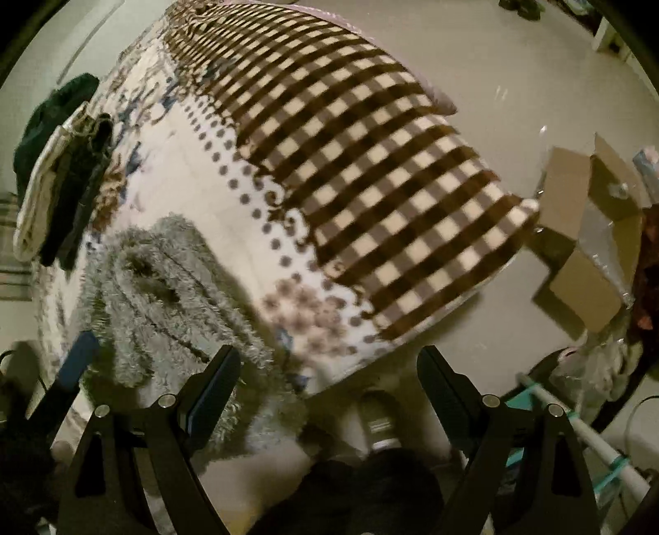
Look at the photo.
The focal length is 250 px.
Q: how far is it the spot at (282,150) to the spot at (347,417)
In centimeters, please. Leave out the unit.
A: 66.4
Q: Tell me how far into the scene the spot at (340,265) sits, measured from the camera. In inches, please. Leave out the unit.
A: 8.6
